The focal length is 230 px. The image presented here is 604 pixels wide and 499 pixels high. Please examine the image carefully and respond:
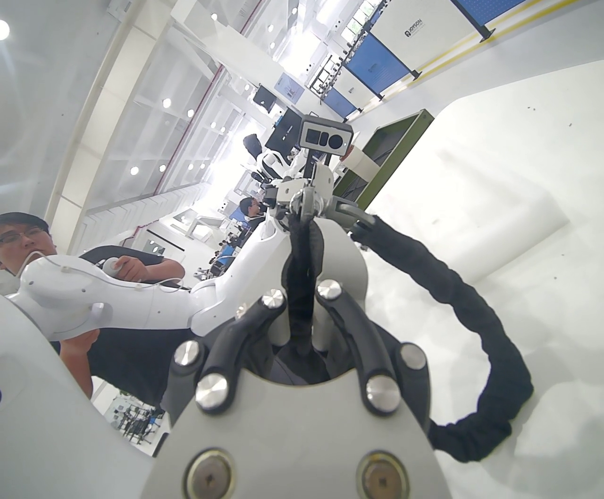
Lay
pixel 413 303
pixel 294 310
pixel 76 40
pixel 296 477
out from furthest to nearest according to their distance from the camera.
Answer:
pixel 76 40
pixel 413 303
pixel 294 310
pixel 296 477

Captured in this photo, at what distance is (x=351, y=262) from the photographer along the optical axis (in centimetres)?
9.9

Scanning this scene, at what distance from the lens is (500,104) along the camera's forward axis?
389mm

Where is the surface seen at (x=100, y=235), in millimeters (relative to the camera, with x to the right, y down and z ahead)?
(-4326, -164, 4745)

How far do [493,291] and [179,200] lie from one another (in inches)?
266.64

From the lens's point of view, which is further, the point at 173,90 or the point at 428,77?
the point at 173,90

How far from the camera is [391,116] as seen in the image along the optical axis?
11.160ft

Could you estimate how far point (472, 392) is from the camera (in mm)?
212

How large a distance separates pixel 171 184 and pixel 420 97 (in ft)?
19.91

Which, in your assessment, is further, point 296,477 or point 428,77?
point 428,77

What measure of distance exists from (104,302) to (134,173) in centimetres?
600.8

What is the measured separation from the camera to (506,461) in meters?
0.16

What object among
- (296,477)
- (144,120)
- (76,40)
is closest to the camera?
(296,477)

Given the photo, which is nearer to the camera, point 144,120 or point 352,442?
point 352,442

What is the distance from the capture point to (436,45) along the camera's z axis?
278.6 centimetres

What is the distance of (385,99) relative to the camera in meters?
4.21

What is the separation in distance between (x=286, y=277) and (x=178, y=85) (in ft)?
20.68

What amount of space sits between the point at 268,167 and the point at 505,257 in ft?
7.55

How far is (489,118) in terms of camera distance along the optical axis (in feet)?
1.30

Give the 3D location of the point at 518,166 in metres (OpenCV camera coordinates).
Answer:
(0.306, -0.107, 0.295)

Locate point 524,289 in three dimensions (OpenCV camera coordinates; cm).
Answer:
(23.3, 4.8, 22.0)

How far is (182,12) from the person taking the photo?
10.032ft

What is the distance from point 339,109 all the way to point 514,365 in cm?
618.9
